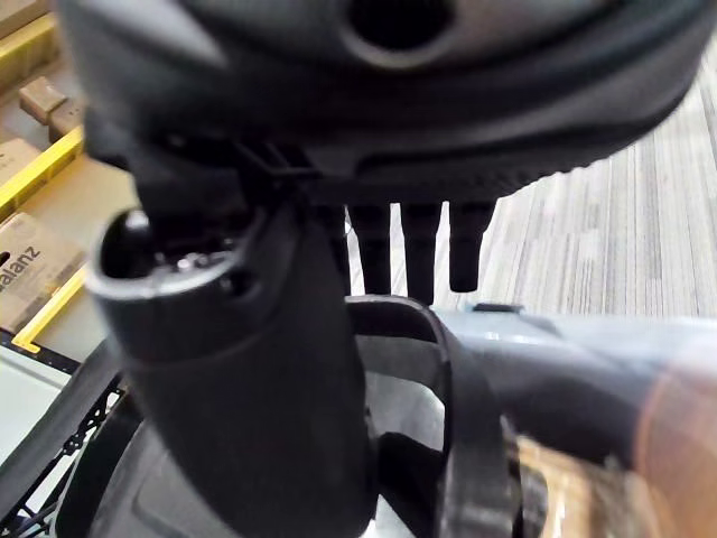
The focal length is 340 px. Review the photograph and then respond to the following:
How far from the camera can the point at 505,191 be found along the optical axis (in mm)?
62

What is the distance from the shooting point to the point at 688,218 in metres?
0.619

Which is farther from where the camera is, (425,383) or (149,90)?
(425,383)

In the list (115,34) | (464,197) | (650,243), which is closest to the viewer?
(115,34)

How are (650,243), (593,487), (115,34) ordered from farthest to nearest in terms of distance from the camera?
(650,243) → (593,487) → (115,34)

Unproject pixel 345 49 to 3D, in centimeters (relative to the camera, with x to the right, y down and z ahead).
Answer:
(-0.2, -2.4, 3.7)

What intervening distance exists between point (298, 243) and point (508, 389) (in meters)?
0.114

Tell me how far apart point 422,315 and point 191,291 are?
7.5cm

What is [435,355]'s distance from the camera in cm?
10.3

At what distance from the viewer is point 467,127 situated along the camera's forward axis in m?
0.043

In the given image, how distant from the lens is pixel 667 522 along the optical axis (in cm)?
10.2

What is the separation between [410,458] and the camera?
80 mm

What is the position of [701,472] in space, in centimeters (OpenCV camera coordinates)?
(11.9, 7.0, 11.6)

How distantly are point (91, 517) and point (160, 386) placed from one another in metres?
0.149

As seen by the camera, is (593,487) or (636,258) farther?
(636,258)

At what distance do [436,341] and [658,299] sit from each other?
0.682 meters

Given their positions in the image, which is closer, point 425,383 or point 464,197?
point 464,197

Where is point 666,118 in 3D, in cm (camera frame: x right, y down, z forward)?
(5.7, -3.0, 6.3)

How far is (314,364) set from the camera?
5.4 centimetres

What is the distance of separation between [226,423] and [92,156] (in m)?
0.041

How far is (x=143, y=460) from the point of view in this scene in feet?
0.482

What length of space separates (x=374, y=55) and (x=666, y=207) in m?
0.855

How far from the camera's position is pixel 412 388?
0.351ft
